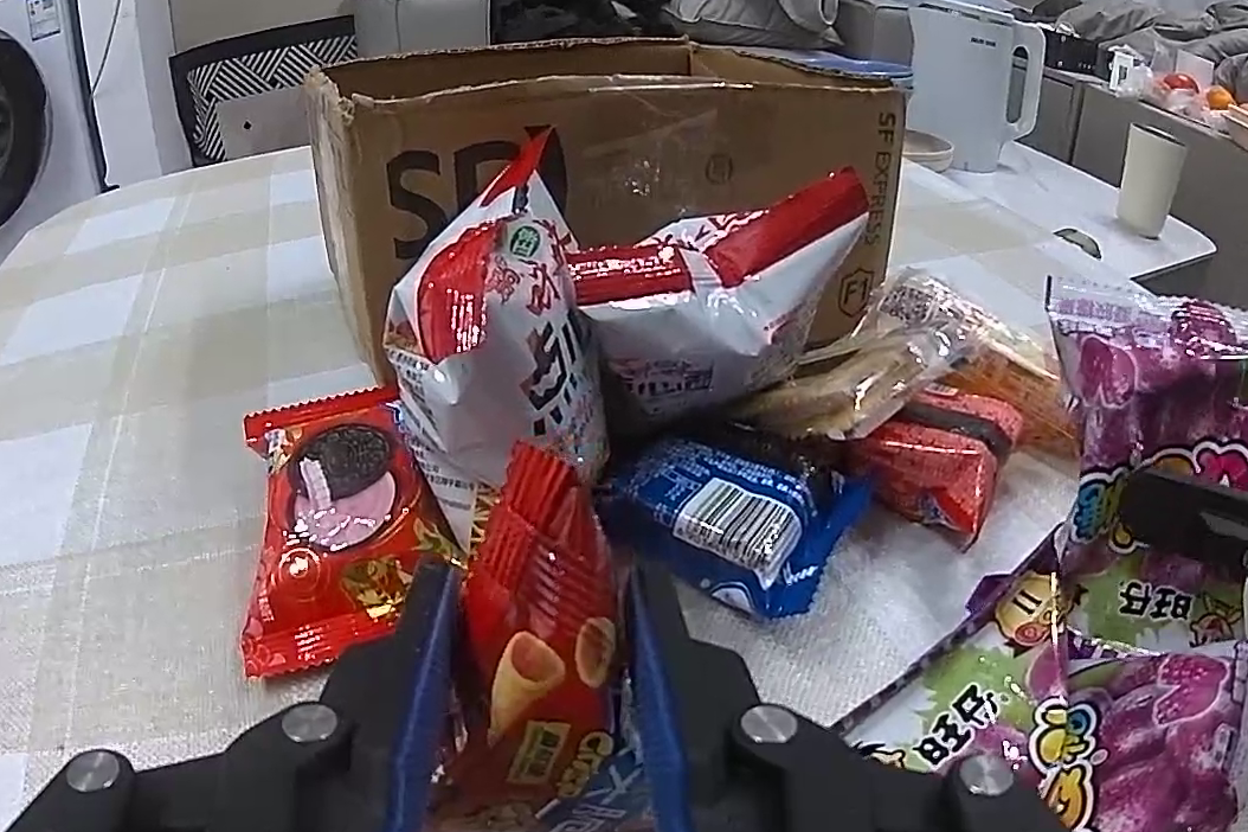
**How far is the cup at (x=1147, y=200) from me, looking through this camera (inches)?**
That's 26.4in.

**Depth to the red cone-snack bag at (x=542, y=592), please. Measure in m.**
The camera is 0.107m from the red cone-snack bag at (x=542, y=592).

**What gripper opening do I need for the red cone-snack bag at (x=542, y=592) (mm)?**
Probably around 24mm.

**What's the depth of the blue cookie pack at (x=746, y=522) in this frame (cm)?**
It's 17.1cm away.

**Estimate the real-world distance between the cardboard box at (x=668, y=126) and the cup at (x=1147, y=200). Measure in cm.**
Best guess: 88.5cm.

